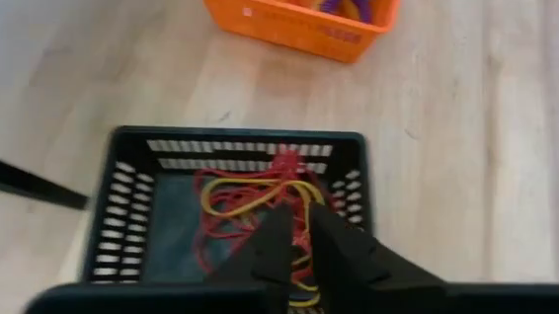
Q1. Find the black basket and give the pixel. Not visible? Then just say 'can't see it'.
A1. [127, 210]

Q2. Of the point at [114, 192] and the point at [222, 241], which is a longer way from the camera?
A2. The point at [222, 241].

